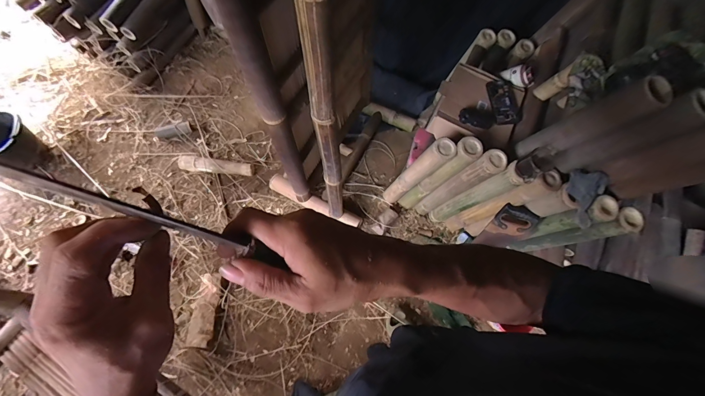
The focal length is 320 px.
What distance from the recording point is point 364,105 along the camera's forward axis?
162.6 centimetres

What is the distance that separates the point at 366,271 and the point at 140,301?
154 millimetres

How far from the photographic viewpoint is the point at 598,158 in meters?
0.844

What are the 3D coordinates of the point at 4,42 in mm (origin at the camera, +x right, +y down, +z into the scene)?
(-2009, -901, 1835)

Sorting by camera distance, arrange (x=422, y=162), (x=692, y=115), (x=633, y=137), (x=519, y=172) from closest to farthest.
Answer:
(x=692, y=115) → (x=633, y=137) → (x=519, y=172) → (x=422, y=162)

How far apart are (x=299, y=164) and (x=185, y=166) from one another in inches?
28.35

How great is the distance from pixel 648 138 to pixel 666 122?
0.178 ft

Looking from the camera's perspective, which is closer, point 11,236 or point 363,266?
point 363,266

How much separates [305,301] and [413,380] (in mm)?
238

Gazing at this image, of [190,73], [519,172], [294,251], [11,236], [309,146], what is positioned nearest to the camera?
[294,251]

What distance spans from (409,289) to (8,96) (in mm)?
2405

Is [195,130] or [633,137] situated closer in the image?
[633,137]

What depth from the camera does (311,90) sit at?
2.313 ft

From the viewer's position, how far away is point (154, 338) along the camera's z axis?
214 millimetres

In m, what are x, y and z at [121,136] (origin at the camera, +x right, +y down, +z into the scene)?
(-1.217, -0.324, 1.677)

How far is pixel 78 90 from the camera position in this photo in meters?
1.672

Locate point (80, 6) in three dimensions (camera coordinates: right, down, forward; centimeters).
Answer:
(-129.0, -91.4, 151.2)

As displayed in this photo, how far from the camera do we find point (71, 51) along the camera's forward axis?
1690mm

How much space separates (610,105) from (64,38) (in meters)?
2.304

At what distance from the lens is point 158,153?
1649 millimetres

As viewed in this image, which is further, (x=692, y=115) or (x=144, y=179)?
(x=144, y=179)

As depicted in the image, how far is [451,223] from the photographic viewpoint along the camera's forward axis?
1430 mm

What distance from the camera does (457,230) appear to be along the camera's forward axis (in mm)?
1454
